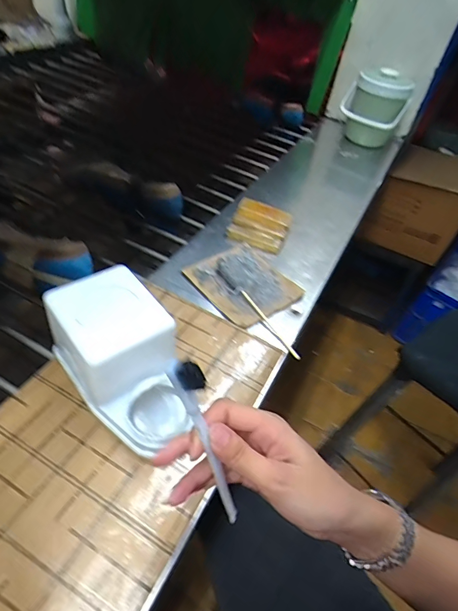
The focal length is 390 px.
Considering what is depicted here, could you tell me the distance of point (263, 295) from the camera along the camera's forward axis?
23.86 inches

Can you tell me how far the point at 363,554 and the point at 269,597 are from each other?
9.07 inches

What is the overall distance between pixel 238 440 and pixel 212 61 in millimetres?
1241

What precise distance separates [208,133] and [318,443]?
1092 millimetres

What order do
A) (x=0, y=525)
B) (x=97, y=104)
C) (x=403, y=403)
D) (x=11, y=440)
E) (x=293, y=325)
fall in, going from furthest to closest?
(x=403, y=403) > (x=97, y=104) > (x=293, y=325) > (x=11, y=440) > (x=0, y=525)

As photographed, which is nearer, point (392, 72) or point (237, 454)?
point (237, 454)

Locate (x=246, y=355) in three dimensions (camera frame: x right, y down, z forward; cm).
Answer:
(2.3, 6.6, 51.2)

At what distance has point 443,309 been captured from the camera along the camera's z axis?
155.6cm

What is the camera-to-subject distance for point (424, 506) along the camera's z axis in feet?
4.04

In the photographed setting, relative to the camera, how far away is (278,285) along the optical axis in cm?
61.7

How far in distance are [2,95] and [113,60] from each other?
452 millimetres

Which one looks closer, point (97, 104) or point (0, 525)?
point (0, 525)

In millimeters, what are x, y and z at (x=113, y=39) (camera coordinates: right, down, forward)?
(-398, -914, 1343)

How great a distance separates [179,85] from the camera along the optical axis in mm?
1269

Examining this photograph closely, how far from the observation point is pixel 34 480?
1.216ft

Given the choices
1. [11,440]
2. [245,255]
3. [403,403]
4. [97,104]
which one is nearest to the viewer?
[11,440]

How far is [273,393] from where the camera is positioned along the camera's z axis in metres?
1.38

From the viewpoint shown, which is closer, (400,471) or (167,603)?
(167,603)

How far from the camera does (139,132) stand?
49.71 inches

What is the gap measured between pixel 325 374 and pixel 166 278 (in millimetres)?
1113

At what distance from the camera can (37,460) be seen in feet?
1.26

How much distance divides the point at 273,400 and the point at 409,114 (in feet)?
3.18

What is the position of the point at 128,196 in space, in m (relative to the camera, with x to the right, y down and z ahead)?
(-0.193, -0.210, 0.751)
